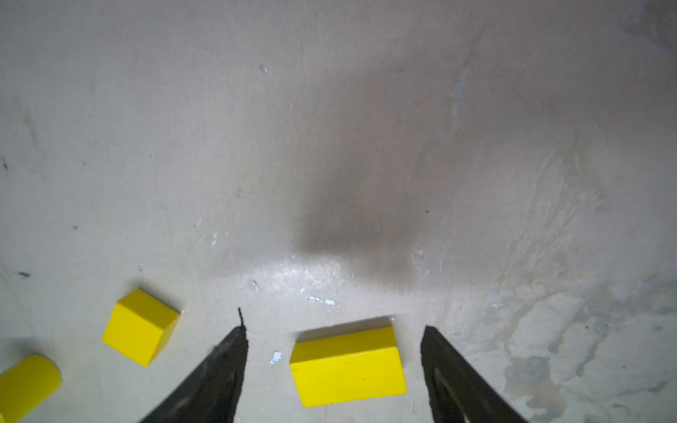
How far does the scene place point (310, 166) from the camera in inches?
4.78

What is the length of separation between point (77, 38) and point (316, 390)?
0.21 metres

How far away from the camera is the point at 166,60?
11.6 cm

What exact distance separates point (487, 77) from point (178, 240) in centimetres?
17.6

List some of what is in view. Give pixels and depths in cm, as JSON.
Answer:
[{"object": "desk", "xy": [329, 146], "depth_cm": 11.8}, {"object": "yellow long bar", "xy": [348, 365], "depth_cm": 13.0}]

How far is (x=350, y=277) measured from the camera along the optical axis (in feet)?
0.44

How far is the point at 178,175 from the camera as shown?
12.8 centimetres

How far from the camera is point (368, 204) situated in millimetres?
123

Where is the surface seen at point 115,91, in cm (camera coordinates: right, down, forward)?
(-11.2, -5.6, 12.1)

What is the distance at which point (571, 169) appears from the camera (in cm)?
11.2

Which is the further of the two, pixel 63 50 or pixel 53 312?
pixel 53 312

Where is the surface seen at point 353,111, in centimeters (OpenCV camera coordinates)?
(0.9, -4.3, 11.4)

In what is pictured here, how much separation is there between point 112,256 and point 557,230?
9.70 inches

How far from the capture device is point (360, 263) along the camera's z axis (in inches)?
5.16

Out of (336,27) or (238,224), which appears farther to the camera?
(238,224)

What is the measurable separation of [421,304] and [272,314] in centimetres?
8.7

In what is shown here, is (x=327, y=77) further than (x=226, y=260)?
No

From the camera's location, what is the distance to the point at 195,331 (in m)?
0.15
